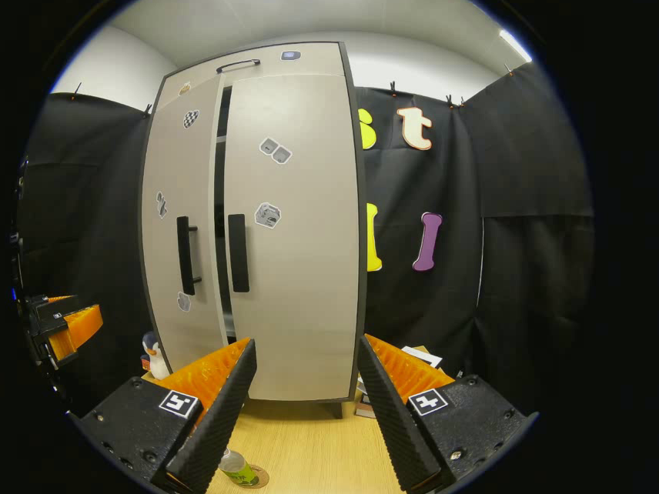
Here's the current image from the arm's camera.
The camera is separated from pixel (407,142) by 100.3 cm.
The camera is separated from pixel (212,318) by 40.3 cm.
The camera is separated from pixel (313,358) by 42.1 cm.
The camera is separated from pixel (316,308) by 41.4 cm.
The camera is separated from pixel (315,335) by 41.8 cm.
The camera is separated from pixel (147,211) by 39.7 cm.
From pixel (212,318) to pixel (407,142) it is 116.1 cm.
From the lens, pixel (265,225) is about 39.3 cm away.
